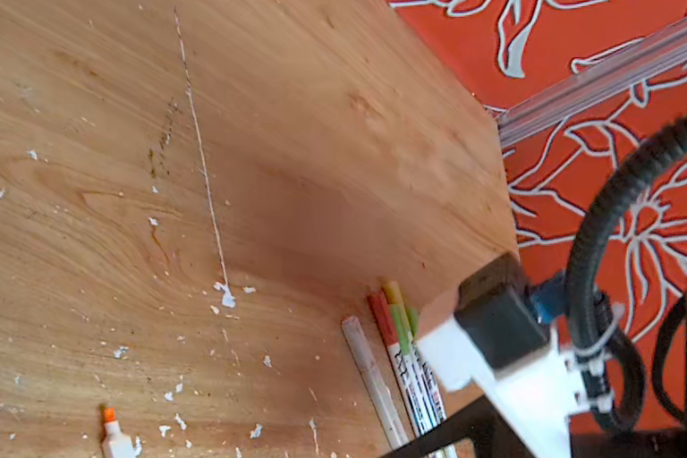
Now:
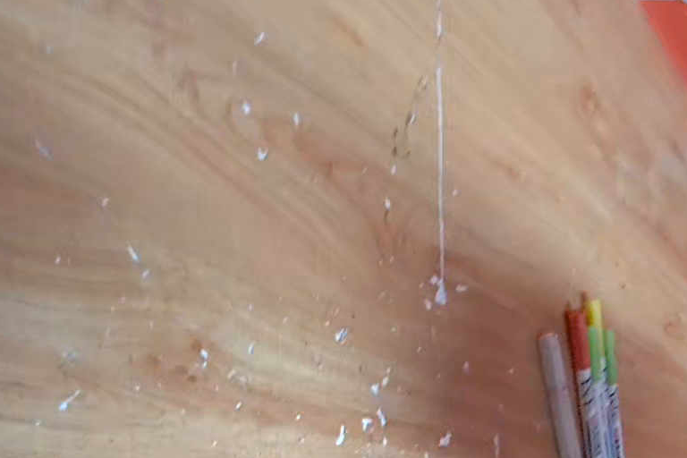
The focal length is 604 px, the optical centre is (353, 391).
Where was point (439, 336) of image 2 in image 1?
[233, 337]
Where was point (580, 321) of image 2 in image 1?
[382, 302]
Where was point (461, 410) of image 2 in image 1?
[268, 401]
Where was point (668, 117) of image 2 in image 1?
[442, 109]
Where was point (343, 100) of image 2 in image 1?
[85, 132]
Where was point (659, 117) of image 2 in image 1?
[433, 110]
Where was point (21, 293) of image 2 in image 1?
out of view
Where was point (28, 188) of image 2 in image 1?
out of view
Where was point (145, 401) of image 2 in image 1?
out of view
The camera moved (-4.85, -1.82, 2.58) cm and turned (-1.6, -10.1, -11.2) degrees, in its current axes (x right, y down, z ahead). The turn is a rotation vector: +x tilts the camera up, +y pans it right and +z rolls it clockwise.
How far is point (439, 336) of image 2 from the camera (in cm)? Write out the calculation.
In image 1: (233, 337)
Lens distortion: small
Without the rotation = (233, 337) rotated by (1.6, 10.1, 11.2) degrees = (354, 309)
Shift in x = 354 - 439 = -85 px
Pixels from centre = 354 - 353 = 1 px
Depth = (focal length * move right - pixels from centre * move ahead) / shift = (604 * (-4.85) - 1 * 2.58) / (-85) = (-2929.4 - 2.58) / (-85) = -2931.98 / (-85) = 34.5 cm
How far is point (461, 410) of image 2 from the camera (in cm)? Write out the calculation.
In image 1: (268, 401)
Lens distortion: small
Without the rotation = (268, 401) rotated by (1.6, 10.1, 11.2) degrees = (376, 378)
Shift in x = 376 - 461 = -85 px
Pixels from centre = 376 - 353 = 23 px
Depth = (focal length * move right - pixels from centre * move ahead) / shift = (604 * (-4.85) - 23 * 2.58) / (-85) = (-2929.4 - 59.34) / (-85) = -2988.74 / (-85) = 35.2 cm
